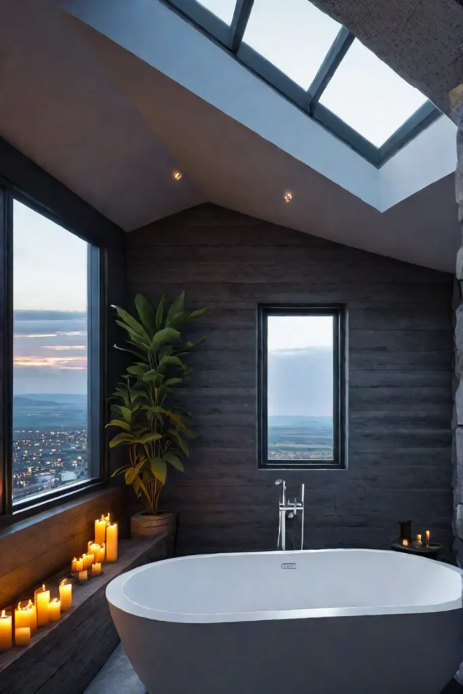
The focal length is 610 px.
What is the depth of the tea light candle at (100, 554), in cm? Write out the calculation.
Edges: (102, 543), (101, 563)
Real size ≈ 11.0 cm
Size in pixels = √((102 - 101)² + (563 - 543)²) = 20 px
Distance = focal length × real size / size in pixels = 610 × 11.0 / 20 = 335.5 cm
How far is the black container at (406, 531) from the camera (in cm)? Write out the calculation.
Edges: (405, 521), (406, 546)
Real size ≈ 15.8 cm
Size in pixels = √((406 - 405)² + (546 - 521)²) = 25 px
Distance = focal length × real size / size in pixels = 610 × 15.8 / 25 = 385.5 cm
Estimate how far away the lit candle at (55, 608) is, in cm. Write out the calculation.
Edges: (54, 597), (55, 621)
Real size ≈ 9.9 cm
Size in pixels = √((55 - 54)² + (621 - 597)²) = 24 px
Distance = focal length × real size / size in pixels = 610 × 9.9 / 24 = 251.6 cm
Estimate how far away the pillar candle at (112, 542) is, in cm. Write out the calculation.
Edges: (112, 523), (111, 562)
Real size ≈ 22.2 cm
Size in pixels = √((112 - 111)² + (562 - 523)²) = 39 px
Distance = focal length × real size / size in pixels = 610 × 22.2 / 39 = 347.2 cm
